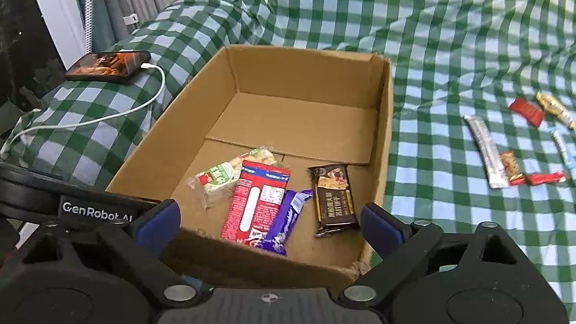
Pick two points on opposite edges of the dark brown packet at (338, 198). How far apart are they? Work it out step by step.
Physical size ≈ 4.4 cm
Edges: (315, 202), (352, 197)
Size in pixels = √((352 − 315)² + (202 − 197)²) = 37 px
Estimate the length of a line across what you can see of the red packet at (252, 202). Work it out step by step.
Physical size ≈ 5.6 cm
Edges: (233, 197), (278, 210)
Size in pixels = √((278 − 233)² + (210 − 197)²) = 47 px
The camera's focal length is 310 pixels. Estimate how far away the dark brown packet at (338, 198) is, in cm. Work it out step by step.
Depth = focal length × physical size ÷ size in pixels = 310 × 4.4 ÷ 37 = 36.9 cm
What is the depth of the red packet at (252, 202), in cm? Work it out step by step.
Depth = focal length × physical size ÷ size in pixels = 310 × 5.6 ÷ 47 = 36.9 cm
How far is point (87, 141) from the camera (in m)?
0.351
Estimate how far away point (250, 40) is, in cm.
70.1
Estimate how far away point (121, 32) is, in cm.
86.0
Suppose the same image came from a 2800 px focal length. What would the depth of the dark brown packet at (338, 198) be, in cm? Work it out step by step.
Depth = focal length × physical size ÷ size in pixels = 2800 × 4.4 ÷ 37 = 333.0 cm
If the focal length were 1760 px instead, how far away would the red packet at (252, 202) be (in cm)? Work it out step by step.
Depth = focal length × physical size ÷ size in pixels = 1760 × 5.6 ÷ 47 = 209.7 cm
